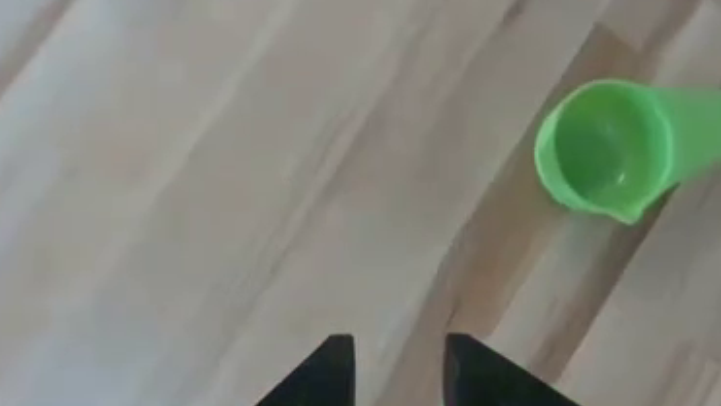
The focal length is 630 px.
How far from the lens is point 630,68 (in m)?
0.35

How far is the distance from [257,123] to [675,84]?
231 millimetres

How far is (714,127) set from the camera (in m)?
0.31

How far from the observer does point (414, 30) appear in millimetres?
338

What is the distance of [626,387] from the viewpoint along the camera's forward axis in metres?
0.33

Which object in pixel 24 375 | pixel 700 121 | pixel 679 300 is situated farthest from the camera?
pixel 679 300

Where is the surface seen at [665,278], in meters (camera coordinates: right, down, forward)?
(0.166, 0.042, 0.344)

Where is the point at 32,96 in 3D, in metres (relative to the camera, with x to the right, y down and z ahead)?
(-0.159, -0.051, 0.305)

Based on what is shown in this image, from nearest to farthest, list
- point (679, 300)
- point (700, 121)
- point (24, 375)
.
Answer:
point (24, 375) → point (700, 121) → point (679, 300)

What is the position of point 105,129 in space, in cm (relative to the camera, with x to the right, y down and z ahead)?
(-12.5, -3.6, 30.9)

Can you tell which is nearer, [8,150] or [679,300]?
[8,150]

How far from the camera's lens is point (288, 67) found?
0.33 metres

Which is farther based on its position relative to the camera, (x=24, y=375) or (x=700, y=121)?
(x=700, y=121)

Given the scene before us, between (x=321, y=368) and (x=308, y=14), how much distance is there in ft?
0.89

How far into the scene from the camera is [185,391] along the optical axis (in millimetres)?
299

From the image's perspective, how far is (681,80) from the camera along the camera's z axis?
35.8cm

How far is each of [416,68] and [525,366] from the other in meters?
0.17

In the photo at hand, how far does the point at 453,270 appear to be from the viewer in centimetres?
32.6

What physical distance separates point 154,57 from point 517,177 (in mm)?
196

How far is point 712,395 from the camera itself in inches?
13.38

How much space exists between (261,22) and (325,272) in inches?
5.16

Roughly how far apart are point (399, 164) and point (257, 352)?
0.393 ft

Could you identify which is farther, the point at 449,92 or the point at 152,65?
the point at 449,92
